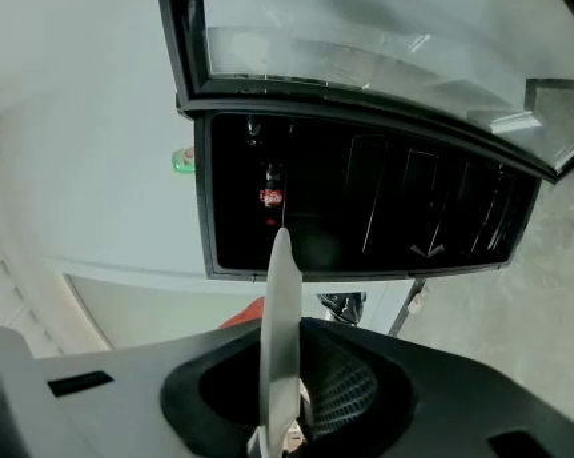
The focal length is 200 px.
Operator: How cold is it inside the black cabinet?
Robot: I can't tell its temperature from a photo.
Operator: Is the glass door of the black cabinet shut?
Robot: No, the glass door is standing open.
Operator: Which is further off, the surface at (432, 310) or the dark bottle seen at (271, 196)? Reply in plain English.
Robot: In terms of distance to the camera, between the surface at (432, 310) and the dark bottle seen at (271, 196) the larger belongs to the surface at (432, 310).
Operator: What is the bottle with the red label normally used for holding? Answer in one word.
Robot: Drink
